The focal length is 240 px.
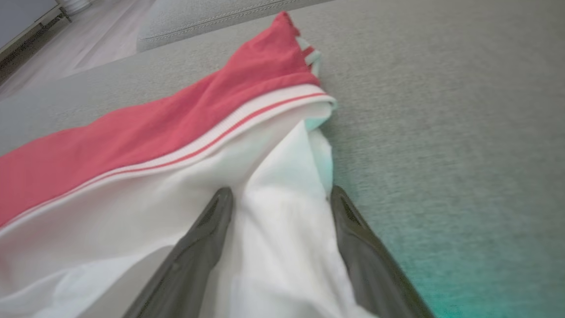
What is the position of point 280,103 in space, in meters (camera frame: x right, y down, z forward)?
(-0.001, -0.024, 0.105)

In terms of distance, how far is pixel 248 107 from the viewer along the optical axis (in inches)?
4.33

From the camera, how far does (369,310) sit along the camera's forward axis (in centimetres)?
6.4

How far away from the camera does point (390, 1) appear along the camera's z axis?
207mm

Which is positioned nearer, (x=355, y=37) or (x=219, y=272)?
(x=219, y=272)

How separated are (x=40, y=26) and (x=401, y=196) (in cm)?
299.4

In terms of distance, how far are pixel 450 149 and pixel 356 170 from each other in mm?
39

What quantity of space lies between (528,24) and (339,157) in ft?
0.52

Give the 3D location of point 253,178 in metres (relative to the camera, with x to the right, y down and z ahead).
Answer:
(-0.012, 0.008, 0.098)

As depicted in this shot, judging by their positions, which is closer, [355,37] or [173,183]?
[173,183]

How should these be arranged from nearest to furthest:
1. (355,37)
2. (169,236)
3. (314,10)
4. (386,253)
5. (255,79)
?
(386,253), (169,236), (255,79), (355,37), (314,10)

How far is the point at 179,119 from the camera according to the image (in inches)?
4.97

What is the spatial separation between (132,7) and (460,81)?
254.3cm

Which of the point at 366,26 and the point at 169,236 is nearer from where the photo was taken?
the point at 169,236

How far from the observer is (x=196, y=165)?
0.327ft

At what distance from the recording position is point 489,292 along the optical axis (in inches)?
2.73

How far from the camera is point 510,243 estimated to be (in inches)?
3.00

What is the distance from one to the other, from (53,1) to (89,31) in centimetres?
70.8

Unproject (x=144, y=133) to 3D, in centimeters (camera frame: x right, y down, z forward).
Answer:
(-7.1, -1.3, 12.3)

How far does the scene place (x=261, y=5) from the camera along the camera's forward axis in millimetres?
387

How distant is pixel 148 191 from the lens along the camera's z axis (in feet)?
0.33

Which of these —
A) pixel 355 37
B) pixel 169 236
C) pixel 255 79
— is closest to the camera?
pixel 169 236

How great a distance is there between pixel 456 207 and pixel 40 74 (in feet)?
7.27
